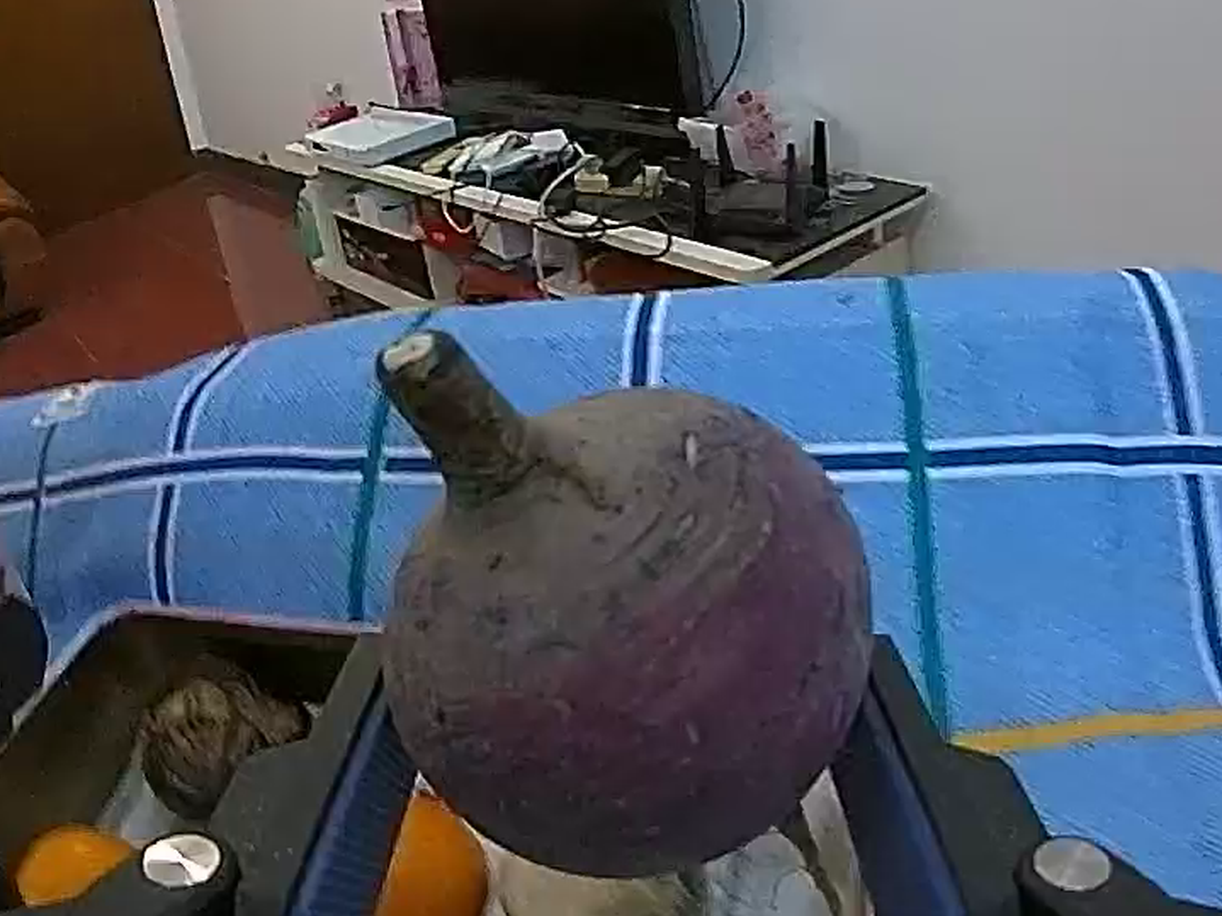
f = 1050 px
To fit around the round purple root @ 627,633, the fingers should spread 4.5 cm.
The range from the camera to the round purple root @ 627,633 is 8.6 cm.
